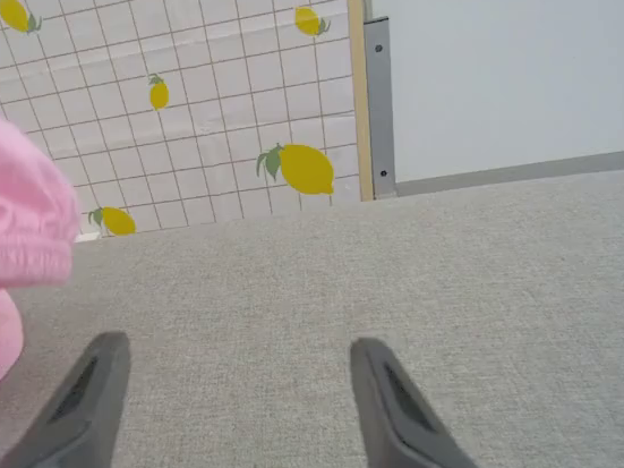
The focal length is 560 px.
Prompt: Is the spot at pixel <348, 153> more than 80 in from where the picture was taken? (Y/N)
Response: N

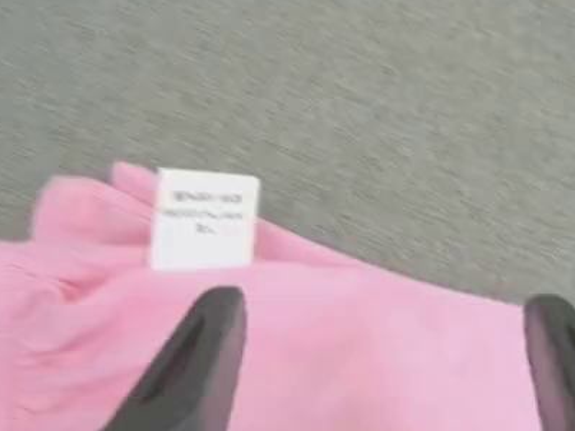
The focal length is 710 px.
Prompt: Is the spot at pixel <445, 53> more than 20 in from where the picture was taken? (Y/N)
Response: N

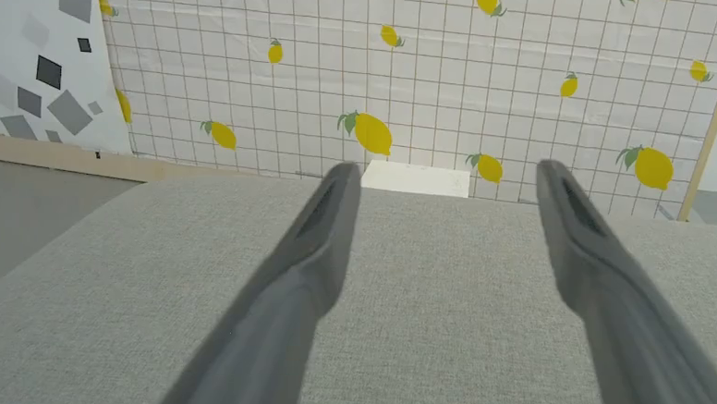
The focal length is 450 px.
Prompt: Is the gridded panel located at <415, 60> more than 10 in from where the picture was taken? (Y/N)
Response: Y

